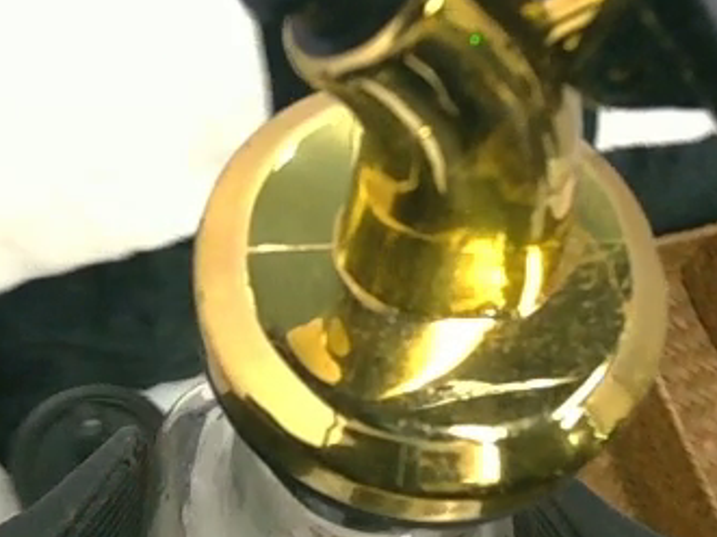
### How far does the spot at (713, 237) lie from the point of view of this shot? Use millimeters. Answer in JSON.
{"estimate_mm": 488}

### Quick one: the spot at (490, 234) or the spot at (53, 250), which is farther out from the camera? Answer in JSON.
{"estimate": "spot at (53, 250)"}

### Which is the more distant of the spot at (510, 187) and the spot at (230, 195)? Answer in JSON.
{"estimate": "spot at (230, 195)"}

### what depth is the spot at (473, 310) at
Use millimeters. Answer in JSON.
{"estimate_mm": 77}

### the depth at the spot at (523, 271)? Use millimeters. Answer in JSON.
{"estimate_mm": 75}

